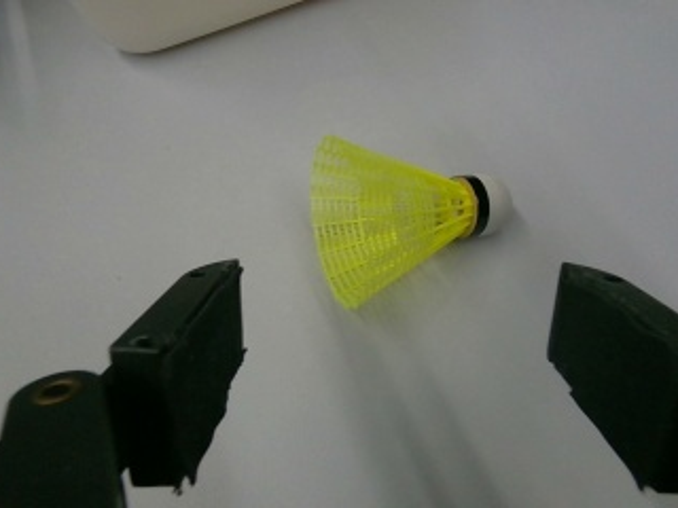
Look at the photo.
how far is it pixel column 643, row 424 to pixel column 32, row 66
[metres]
Roughly 0.339 m
Pixel column 350, row 75 or pixel column 655, row 244, which one's closer?
Pixel column 655, row 244
Which is more close to camera, pixel column 501, row 104 or pixel column 479, row 460?
Pixel column 479, row 460
Please tell me whether pixel column 32, row 66 or pixel column 191, row 394 is farther from the camera.
Pixel column 32, row 66
Depth of pixel column 643, row 424 from the viewer, in metres?
Roughly 0.072 m
What's the 3D distance pixel column 191, row 394 to pixel column 479, row 460, in metres?
Roughly 0.126 m
